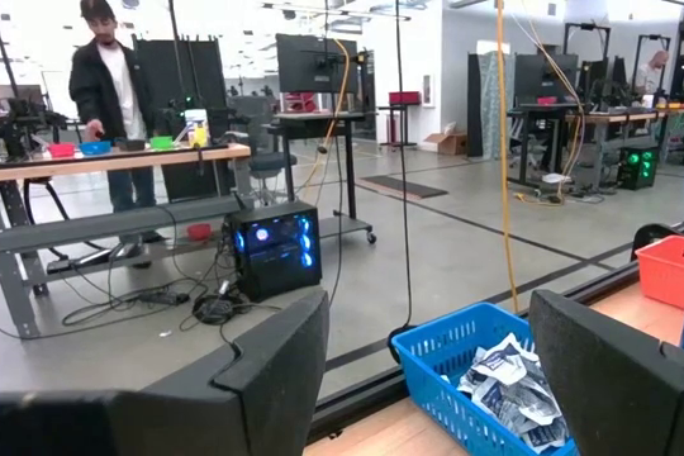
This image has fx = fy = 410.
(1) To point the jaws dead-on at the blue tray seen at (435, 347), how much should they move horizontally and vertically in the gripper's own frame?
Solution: right by 2.8 cm and down by 15.9 cm
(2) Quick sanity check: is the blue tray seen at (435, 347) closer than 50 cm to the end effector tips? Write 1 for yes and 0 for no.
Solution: 1
